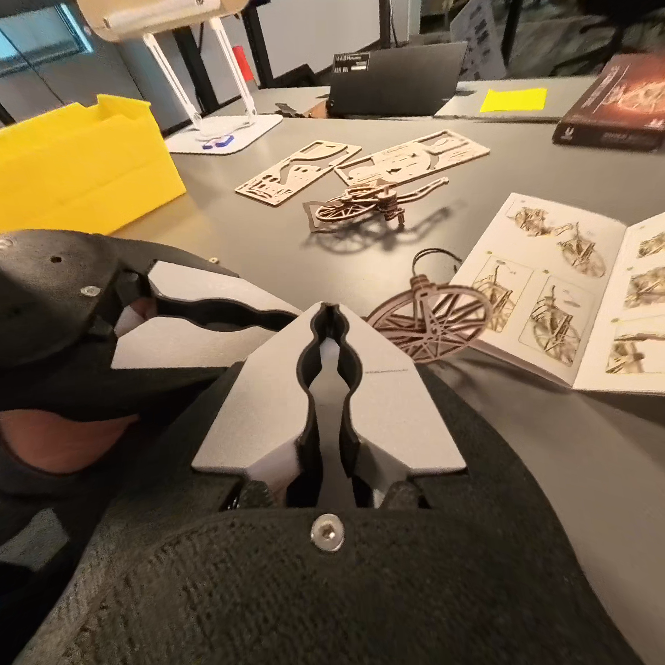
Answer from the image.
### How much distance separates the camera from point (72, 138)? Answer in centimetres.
30 centimetres.

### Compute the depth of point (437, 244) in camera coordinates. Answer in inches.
10 inches.

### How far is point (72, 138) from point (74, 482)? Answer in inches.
14 inches.

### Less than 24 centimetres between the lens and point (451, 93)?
No.

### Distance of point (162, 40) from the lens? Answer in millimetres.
2072 millimetres.

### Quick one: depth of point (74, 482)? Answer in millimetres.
152 millimetres.

